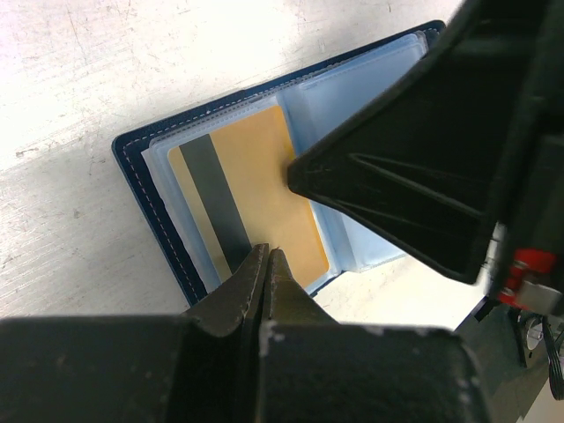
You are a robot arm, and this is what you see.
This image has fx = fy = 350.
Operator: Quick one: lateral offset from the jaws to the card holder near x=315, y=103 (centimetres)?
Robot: right by 1.9
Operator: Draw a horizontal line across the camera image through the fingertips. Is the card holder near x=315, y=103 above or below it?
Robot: above
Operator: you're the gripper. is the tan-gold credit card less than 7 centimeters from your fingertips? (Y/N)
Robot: Y
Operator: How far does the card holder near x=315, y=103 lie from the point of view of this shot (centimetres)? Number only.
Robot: 14.8
